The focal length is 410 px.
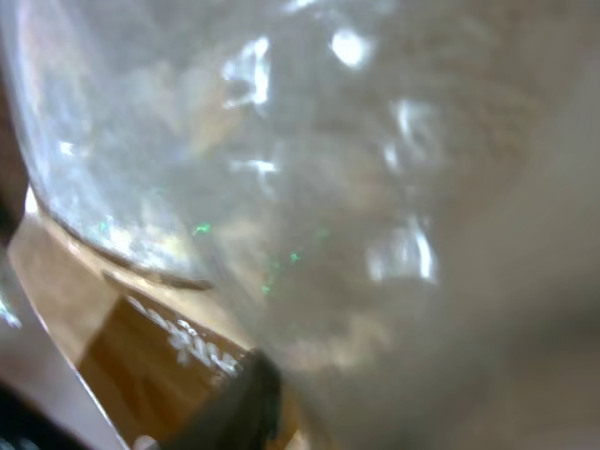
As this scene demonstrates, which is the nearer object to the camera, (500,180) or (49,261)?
(500,180)

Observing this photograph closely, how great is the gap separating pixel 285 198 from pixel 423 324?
0.152 feet

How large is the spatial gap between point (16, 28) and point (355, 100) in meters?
0.103

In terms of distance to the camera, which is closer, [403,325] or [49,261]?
[403,325]

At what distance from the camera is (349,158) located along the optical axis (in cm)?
8.7

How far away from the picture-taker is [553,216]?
6.8 cm

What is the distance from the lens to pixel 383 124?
0.254 ft

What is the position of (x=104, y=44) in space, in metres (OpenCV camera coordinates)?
(-0.049, -0.046, 0.106)

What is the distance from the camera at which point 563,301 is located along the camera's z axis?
0.075 meters

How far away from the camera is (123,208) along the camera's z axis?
5.49 inches

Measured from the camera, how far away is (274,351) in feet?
0.439

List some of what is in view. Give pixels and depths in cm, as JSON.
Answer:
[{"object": "snack bag", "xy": [309, 188], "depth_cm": 9.7}]

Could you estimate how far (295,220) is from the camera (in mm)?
105

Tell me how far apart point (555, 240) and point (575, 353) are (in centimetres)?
2.7

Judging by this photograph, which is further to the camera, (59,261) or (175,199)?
(59,261)

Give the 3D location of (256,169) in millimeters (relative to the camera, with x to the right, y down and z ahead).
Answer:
(-11, -14, 103)

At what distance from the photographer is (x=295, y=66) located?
81mm

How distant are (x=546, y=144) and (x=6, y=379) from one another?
0.433m
